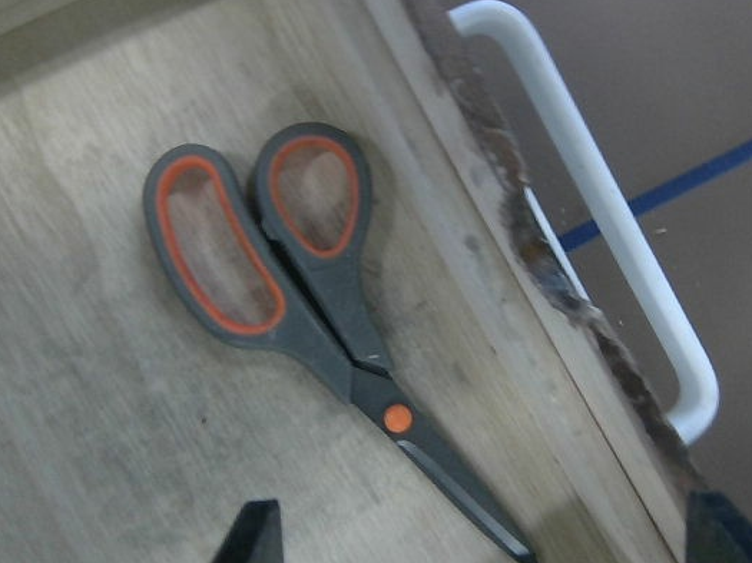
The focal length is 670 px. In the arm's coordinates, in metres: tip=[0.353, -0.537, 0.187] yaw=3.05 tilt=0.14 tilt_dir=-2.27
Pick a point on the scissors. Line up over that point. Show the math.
Scissors: pixel (310, 317)
Going straight down, the gripper lands at: (446, 428)
Error right in the picture ≈ -0.047 m
Error up in the picture ≈ 0.044 m
Picture right, in the arm's axes = (cos(yaw), sin(yaw)) = (cos(3.05), sin(3.05)) = (-0.996, 0.091)
Picture up, in the arm's axes = (-sin(yaw), cos(yaw)) = (-0.091, -0.996)
Move = error right · picture right + error up · picture up = -0.047 · (-0.996, 0.091) + 0.044 · (-0.091, -0.996) = (0.043, -0.048) m
New position = tip + move = (0.353, -0.537) + (0.043, -0.048) = (0.396, -0.585) m
Distance to move = √(0.043² + (-0.048)²) = 0.064 m
Already lined up (within 0.02 m)? 0.064 ≥ 0.02, so no
